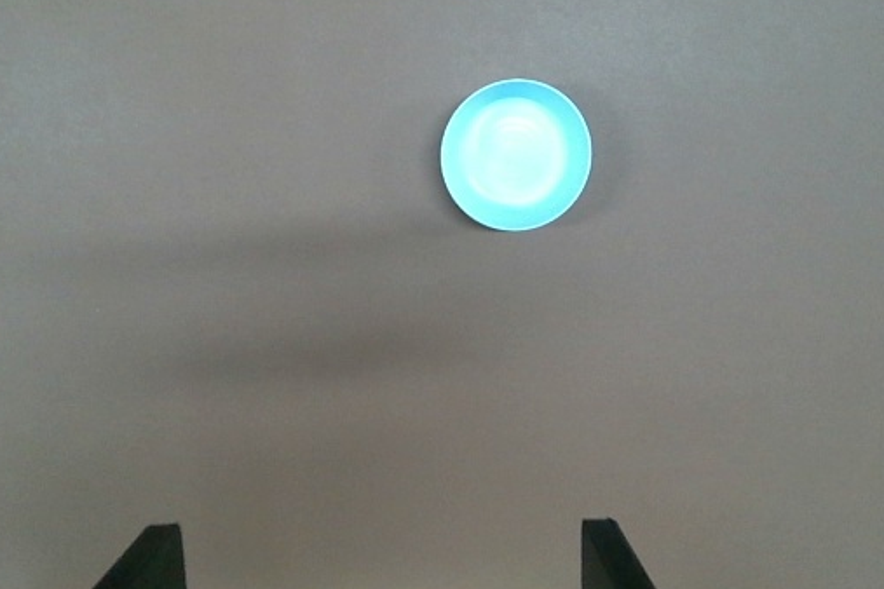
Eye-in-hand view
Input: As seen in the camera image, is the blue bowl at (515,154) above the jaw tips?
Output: Yes
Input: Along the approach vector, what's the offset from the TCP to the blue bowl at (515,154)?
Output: About 0.421 m
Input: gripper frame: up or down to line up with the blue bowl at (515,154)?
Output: Up
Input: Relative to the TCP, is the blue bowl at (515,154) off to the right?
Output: Yes
